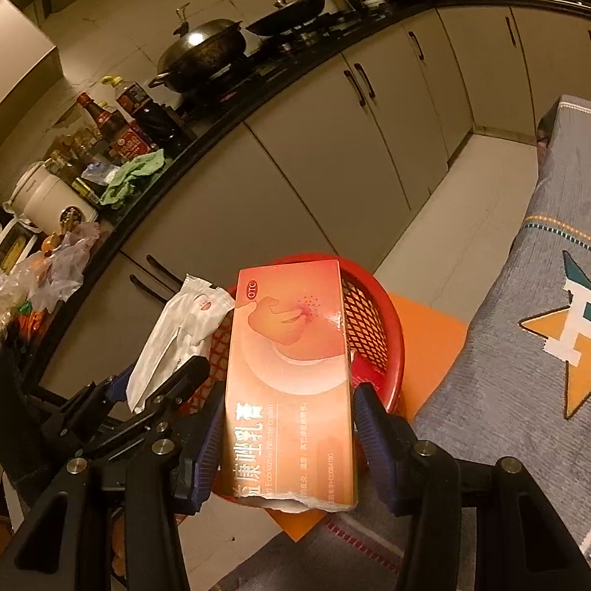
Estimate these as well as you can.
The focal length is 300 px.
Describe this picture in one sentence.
A black gripper holds an orange medicine box above a red basket in a kitchen with grey-beige cabinets and a dark countertop.
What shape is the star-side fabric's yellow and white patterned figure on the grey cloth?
It is a pointed star shape.
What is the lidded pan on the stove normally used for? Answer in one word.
Cooking
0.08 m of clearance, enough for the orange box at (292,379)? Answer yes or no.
Yes.
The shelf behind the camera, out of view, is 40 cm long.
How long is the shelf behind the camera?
40 cm
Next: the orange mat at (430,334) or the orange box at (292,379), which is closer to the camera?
The orange box.
